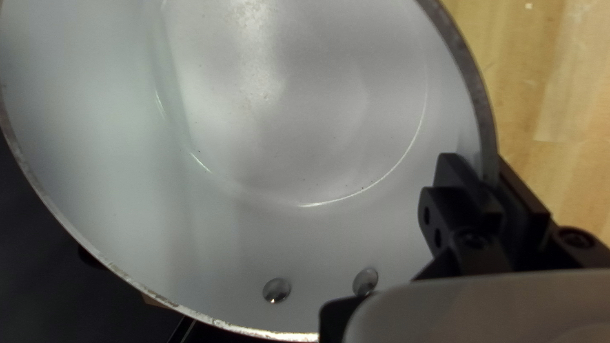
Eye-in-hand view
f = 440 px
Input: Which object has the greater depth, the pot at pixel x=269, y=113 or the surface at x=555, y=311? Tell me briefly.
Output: The farther one is the pot at pixel x=269, y=113.
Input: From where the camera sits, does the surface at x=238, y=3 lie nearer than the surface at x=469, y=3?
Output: Yes
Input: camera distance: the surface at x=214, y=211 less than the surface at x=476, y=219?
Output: No
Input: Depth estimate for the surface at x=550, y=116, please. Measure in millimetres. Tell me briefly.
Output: It's roughly 348 mm from the lens.
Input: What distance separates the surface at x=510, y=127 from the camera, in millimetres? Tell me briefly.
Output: Around 362 mm.
